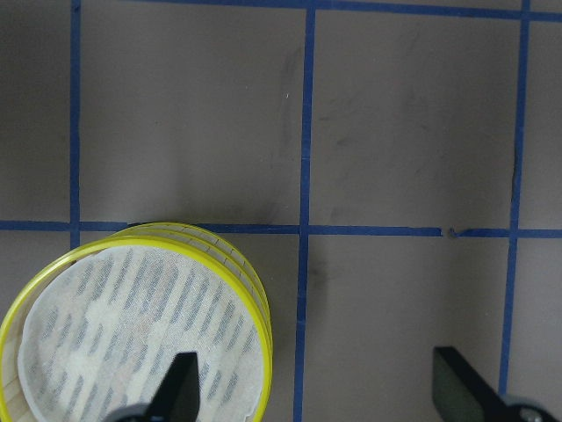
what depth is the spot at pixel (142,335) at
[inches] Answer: 14.0 inches.
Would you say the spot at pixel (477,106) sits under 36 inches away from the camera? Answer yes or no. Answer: Yes.
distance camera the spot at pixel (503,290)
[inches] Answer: 18.3 inches.
